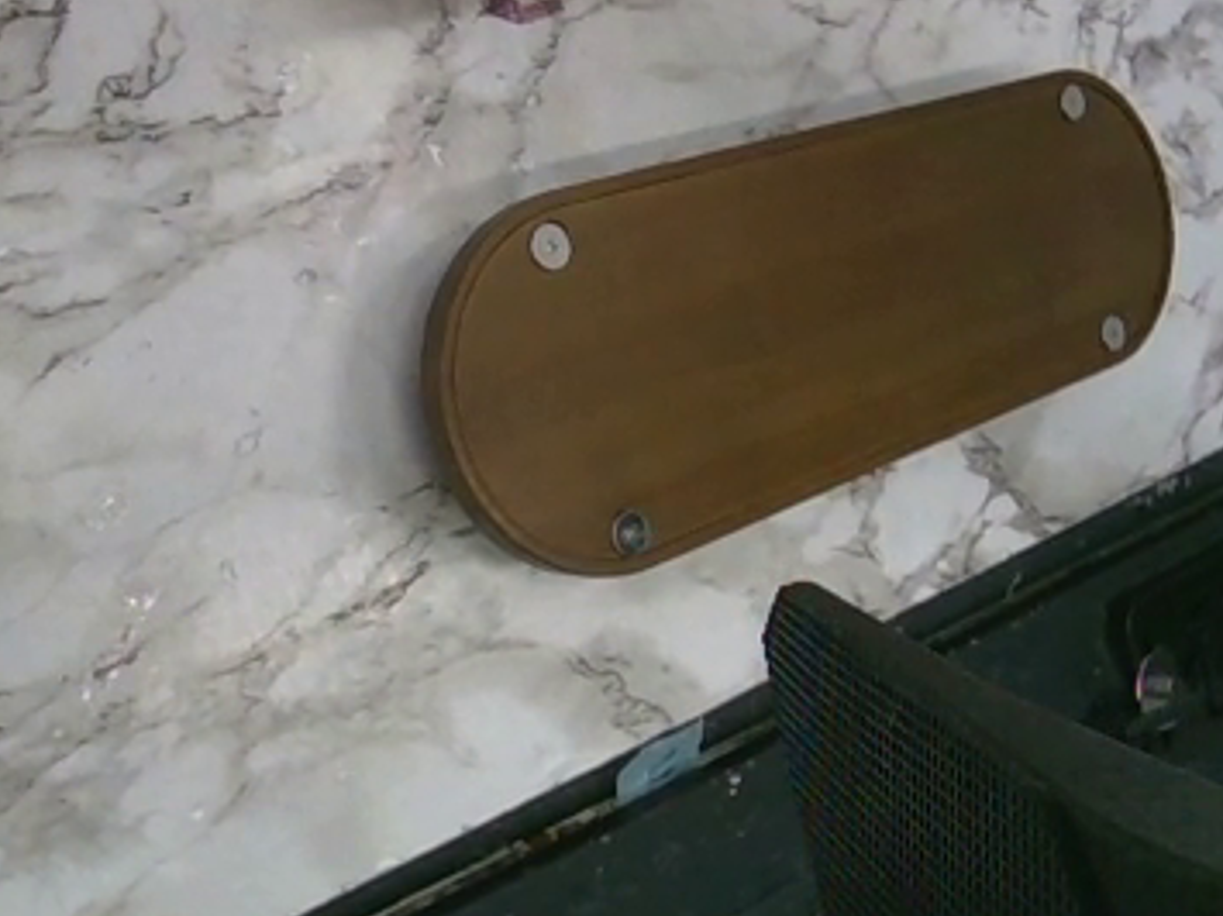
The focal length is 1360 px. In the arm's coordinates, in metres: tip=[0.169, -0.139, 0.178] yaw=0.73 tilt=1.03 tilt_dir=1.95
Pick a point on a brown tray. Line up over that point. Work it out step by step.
Brown tray: pixel (811, 318)
Going straight down, the gripper lands at: (4, 569)
Offset right in the image ≈ 0.216 m
Offset up in the image ≈ 0.069 m
Image right, in the arm's axes = (cos(yaw), sin(yaw)) = (cos(0.73), sin(0.73)) = (0.745, 0.667)
Image up, in the arm's axes = (-sin(yaw), cos(yaw)) = (-0.667, 0.745)
Move = offset right × image right + offset up × image up = 0.216 × (0.745, 0.667) + 0.069 × (-0.667, 0.745) = (0.115, 0.195) m
New position = tip + move = (0.169, -0.139) + (0.115, 0.195) = (0.284, 0.056) m
Distance to move = √(0.115² + 0.195²) = 0.226 m
Lined up already (within 0.02 m)? 0.226 ≥ 0.02, so no
